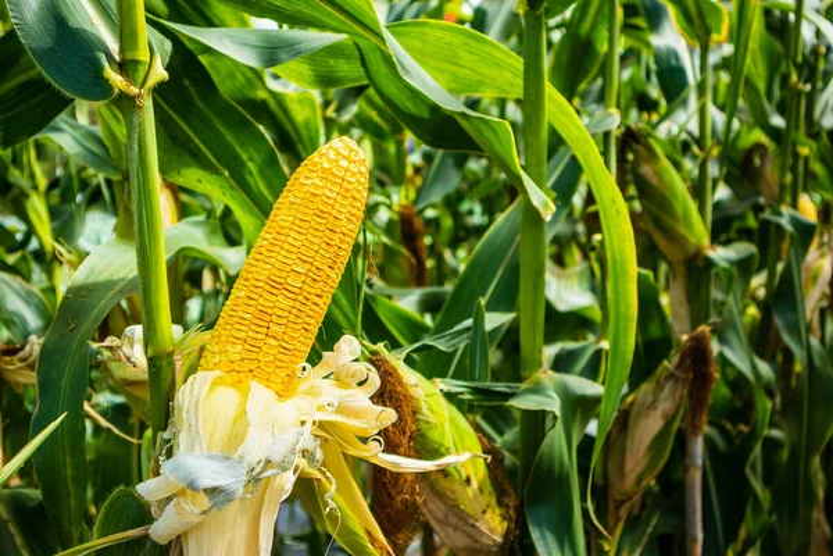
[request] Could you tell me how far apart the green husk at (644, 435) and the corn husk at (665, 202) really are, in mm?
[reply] roughly 236mm
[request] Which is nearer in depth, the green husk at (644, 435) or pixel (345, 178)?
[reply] pixel (345, 178)
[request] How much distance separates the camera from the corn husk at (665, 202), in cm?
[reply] roughly 134.0cm
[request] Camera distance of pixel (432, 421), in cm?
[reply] roughly 108.2cm
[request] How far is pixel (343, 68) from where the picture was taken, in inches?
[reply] roughly 46.8in
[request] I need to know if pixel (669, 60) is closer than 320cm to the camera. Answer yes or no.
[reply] yes
